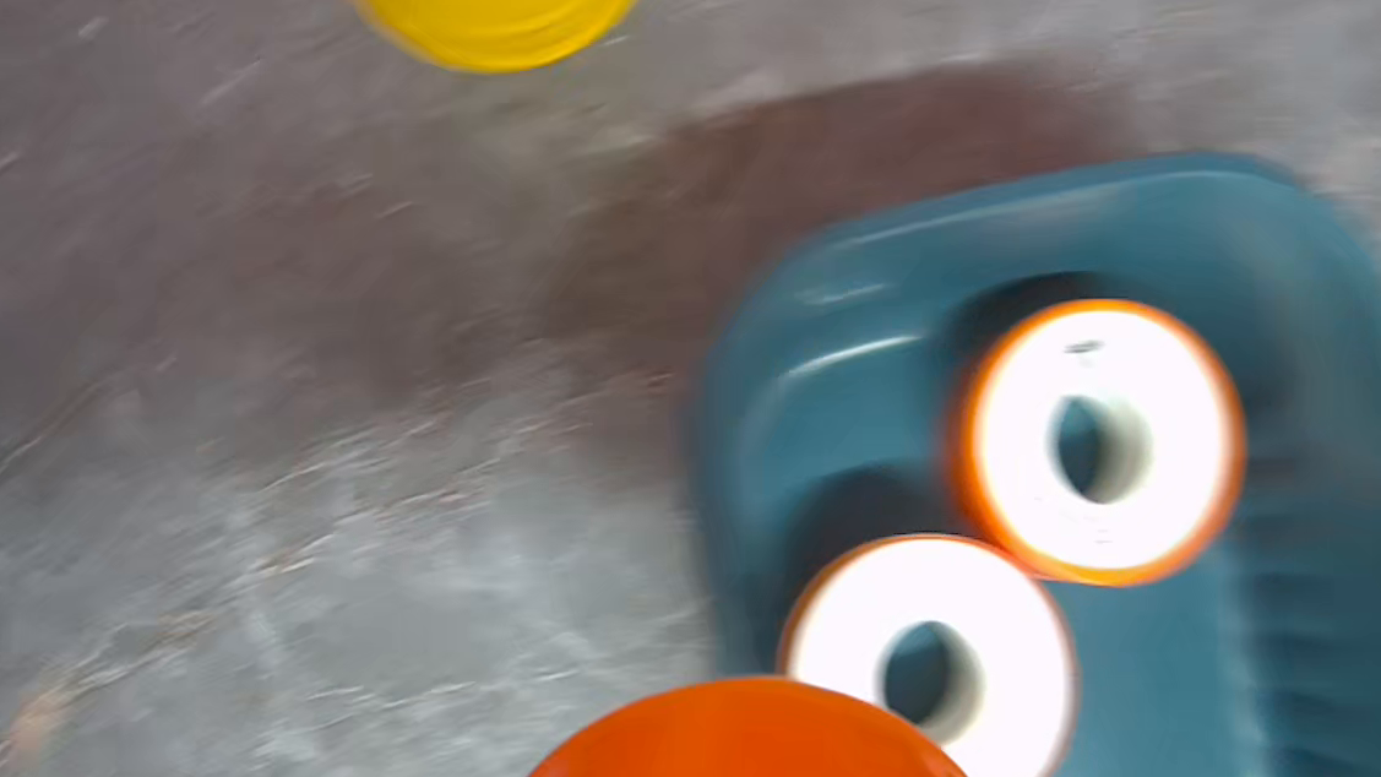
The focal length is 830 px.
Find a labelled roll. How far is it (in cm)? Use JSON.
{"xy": [1116, 359], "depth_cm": 21.5}
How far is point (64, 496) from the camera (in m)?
0.224
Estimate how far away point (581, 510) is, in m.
0.233
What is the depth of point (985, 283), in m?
0.219
